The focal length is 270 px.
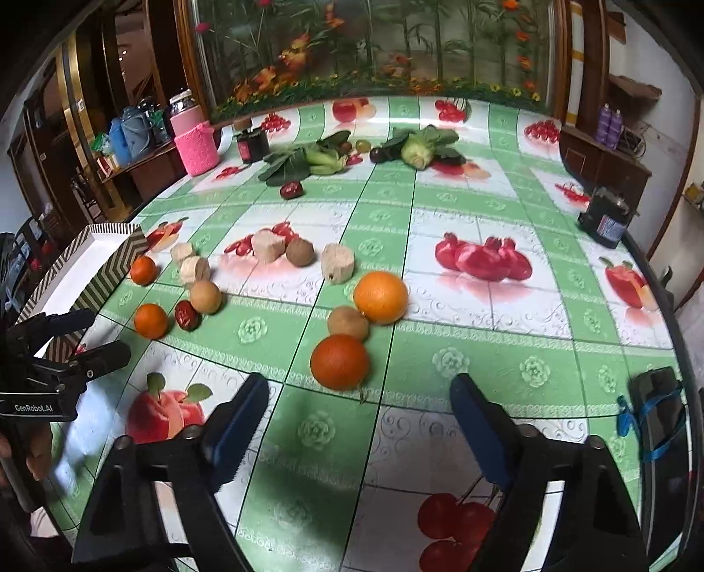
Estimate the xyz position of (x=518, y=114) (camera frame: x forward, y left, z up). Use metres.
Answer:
(0.354, -0.301, 0.357)

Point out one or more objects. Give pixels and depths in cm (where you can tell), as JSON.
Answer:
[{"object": "striped box", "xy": [110, 260]}, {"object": "orange", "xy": [339, 362], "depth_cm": 13.3}, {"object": "tan fruit", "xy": [348, 322], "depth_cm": 15.7}]

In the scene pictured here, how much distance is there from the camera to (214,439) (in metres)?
0.07

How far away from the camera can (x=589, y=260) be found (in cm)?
20.3

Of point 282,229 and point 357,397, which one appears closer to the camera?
point 357,397

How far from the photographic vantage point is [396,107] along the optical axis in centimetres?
42.1

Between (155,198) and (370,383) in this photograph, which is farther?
(155,198)

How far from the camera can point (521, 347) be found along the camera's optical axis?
156 millimetres

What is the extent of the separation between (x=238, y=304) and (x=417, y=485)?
0.18 metres

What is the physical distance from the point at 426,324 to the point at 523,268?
0.11 m

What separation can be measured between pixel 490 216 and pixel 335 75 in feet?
3.99

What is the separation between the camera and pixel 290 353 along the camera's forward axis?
6.61 inches

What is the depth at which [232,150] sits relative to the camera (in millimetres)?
521

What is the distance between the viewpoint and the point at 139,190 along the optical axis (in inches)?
46.94

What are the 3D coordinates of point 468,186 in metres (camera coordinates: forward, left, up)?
(0.296, -0.136, 0.145)

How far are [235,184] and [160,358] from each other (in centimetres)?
30.5

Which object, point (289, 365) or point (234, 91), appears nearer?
point (289, 365)

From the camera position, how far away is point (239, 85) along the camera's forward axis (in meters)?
0.95
